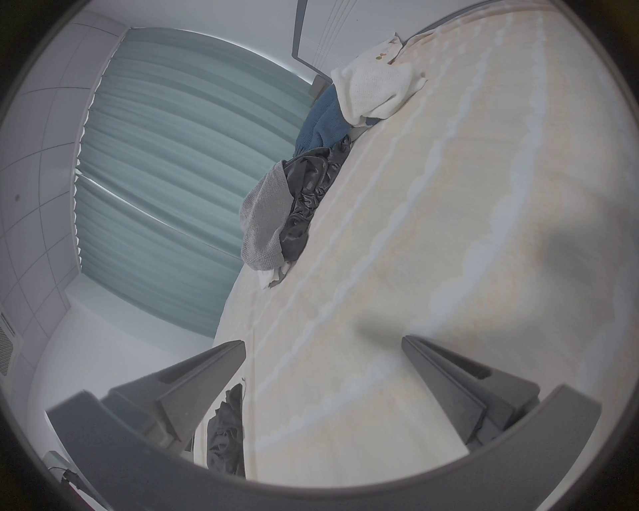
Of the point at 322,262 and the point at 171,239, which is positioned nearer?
the point at 322,262

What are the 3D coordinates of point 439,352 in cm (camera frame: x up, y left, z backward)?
(-4.3, -5.5, -6.2)

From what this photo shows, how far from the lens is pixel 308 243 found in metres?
0.289

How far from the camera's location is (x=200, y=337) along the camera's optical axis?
7.121 feet

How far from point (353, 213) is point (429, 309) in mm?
143

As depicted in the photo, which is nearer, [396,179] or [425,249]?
[425,249]

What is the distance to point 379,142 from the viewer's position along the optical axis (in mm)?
219

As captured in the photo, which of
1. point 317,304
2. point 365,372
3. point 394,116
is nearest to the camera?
point 365,372

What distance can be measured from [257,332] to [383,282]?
290mm

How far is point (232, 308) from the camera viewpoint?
33.29 inches

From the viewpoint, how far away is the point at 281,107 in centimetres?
109.8

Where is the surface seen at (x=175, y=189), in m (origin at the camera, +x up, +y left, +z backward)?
(0.604, 1.292, -1.216)

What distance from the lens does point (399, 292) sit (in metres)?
0.106

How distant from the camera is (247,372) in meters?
0.276

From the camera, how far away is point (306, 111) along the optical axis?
1.153m

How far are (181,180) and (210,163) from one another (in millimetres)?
320

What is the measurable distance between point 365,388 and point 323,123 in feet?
1.273

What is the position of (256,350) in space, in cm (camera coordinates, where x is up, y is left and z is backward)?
(-17.5, 11.6, -28.4)

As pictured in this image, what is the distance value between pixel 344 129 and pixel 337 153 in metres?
0.050

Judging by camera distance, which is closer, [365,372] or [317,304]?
[365,372]

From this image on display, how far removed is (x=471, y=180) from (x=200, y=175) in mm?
1724

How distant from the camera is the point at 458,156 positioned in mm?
97

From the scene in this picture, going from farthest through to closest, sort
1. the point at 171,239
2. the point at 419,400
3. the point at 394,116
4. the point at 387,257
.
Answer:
1. the point at 171,239
2. the point at 394,116
3. the point at 387,257
4. the point at 419,400
